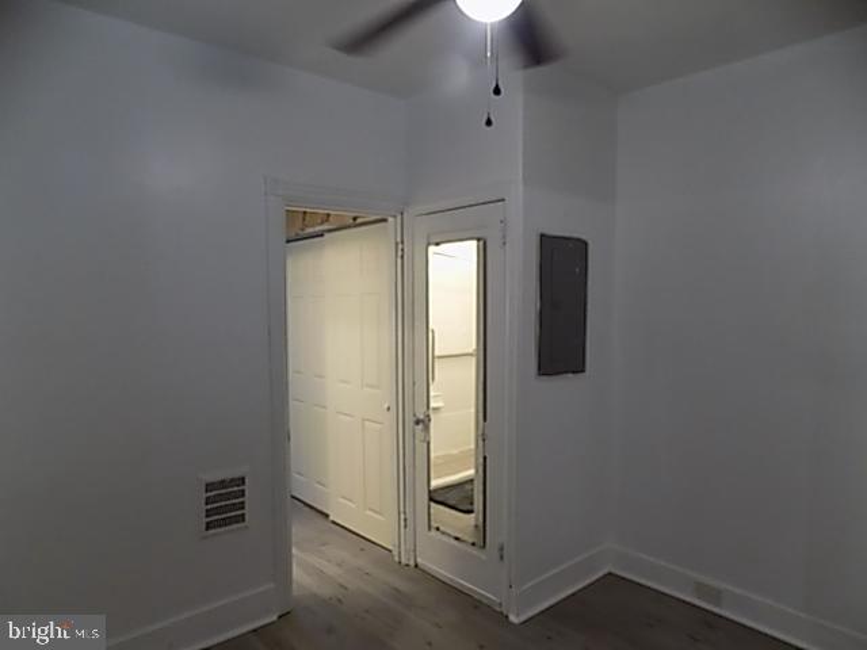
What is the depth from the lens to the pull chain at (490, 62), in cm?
143.0
